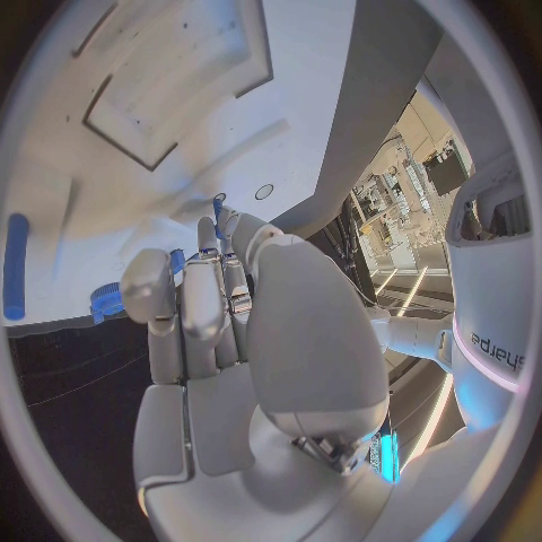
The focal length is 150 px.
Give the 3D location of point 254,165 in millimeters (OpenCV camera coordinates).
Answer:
(-10, -71, 117)

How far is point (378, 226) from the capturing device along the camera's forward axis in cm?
274.0

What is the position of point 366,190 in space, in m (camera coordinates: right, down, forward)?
(2.166, -1.384, 2.711)

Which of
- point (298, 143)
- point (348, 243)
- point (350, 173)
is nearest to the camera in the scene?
point (298, 143)

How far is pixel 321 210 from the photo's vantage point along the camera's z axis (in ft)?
1.24

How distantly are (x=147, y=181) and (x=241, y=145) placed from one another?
0.07 m

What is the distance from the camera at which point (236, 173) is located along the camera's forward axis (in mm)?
114

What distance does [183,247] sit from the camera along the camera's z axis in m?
0.17

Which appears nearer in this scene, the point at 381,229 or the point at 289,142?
the point at 289,142

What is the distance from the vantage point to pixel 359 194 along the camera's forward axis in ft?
9.06

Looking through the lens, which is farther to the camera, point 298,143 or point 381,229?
point 381,229

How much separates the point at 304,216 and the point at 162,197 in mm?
306

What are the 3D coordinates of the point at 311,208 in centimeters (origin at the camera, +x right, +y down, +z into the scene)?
(9.9, -10.9, 31.8)

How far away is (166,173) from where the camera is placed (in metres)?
0.08

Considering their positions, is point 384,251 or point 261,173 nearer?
point 261,173

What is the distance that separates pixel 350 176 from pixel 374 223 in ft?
10.94

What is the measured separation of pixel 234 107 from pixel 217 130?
1.5 centimetres

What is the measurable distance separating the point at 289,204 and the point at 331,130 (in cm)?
12.4

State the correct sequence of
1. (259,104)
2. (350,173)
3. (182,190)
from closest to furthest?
(259,104)
(182,190)
(350,173)

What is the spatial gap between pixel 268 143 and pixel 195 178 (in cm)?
5.9

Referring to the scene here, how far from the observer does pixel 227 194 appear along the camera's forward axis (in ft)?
0.43

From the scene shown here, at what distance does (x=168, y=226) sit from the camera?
0.398 feet

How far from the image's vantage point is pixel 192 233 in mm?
153
